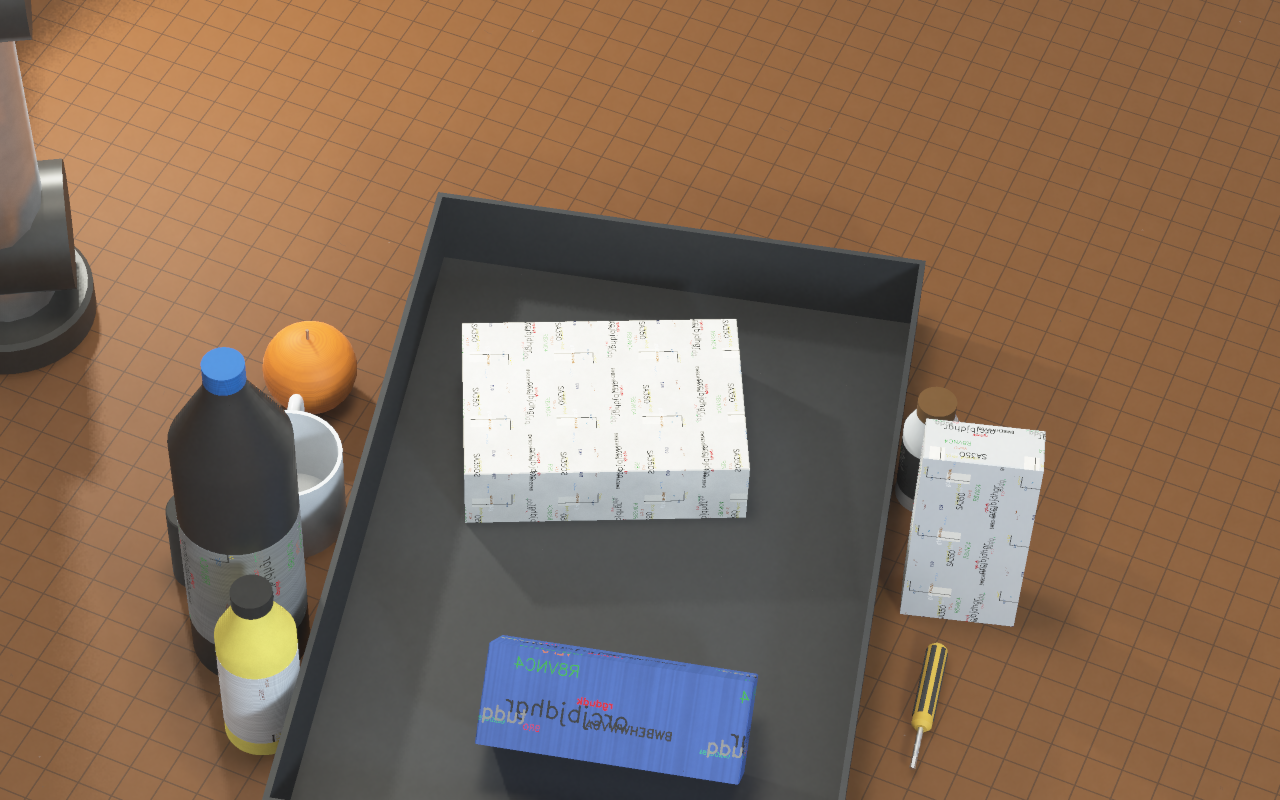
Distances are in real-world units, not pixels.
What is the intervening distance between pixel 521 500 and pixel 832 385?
0.288 m

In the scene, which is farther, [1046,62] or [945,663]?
[1046,62]

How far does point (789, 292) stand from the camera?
2660mm

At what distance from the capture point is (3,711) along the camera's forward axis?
7.854 feet

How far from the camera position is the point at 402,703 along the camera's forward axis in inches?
94.68

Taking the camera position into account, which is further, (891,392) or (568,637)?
(891,392)

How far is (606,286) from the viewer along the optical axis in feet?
8.796

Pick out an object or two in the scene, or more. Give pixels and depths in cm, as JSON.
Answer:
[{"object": "bottle", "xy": [255, 665], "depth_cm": 229.0}, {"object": "screwdriver", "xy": [928, 694], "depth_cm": 240.8}]

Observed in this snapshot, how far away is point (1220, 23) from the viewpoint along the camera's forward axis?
9.557 ft

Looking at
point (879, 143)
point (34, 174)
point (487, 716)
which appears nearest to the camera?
point (487, 716)

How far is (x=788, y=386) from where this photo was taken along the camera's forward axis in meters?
2.616

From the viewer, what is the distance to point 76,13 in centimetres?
287.9

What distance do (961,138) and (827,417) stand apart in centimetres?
34.6

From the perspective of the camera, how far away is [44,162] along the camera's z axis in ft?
8.402

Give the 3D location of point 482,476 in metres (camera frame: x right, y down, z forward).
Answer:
(-0.120, 0.058, 2.473)

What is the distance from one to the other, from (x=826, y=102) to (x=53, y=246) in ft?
2.309

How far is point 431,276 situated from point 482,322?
0.183 ft

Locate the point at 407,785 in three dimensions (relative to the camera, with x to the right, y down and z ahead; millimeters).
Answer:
(-169, 280, 2358)
